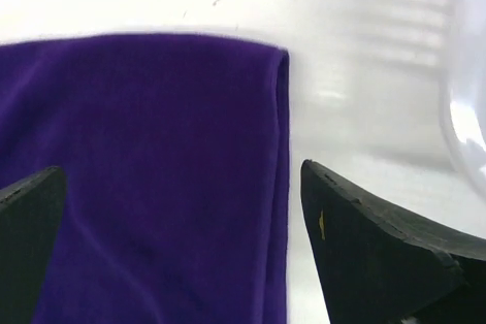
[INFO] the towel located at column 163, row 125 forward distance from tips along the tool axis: 7.1 centimeters.
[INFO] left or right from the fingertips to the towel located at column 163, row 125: Left.
